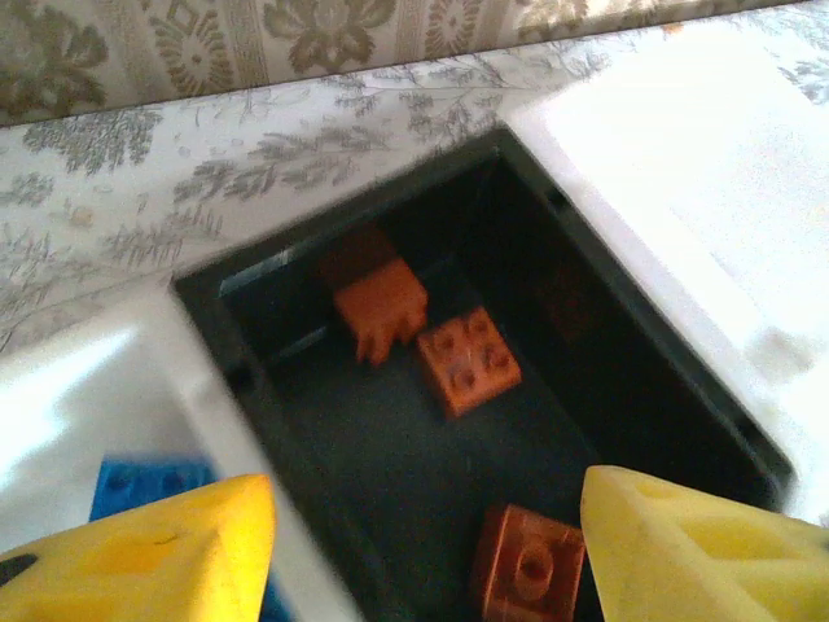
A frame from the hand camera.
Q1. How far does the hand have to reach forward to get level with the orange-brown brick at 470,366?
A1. approx. 0.101 metres

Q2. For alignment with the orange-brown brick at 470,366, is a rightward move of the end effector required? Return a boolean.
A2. true

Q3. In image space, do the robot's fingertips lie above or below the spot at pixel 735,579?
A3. above

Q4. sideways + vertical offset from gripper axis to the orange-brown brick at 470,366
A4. 0.018 metres to the right, 0.034 metres down

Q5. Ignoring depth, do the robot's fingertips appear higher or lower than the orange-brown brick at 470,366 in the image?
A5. lower

